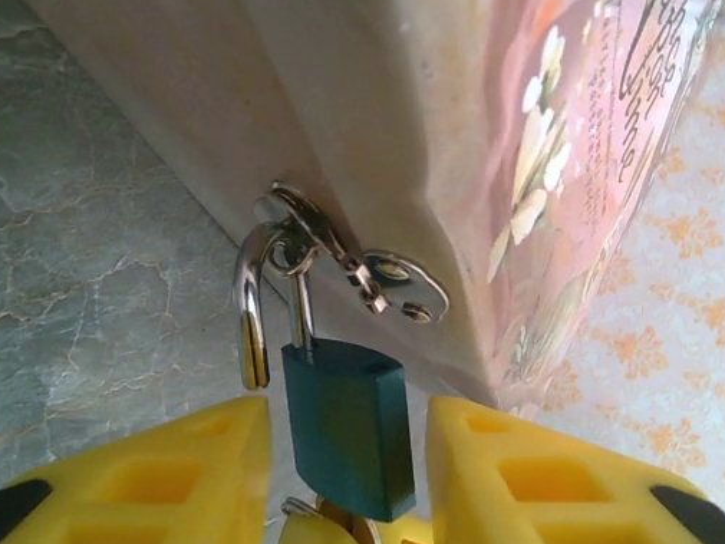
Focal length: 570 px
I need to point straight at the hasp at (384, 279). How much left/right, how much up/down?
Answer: Right: 0 in, then up: 1 in.
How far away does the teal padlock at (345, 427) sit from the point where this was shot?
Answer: 3 in.
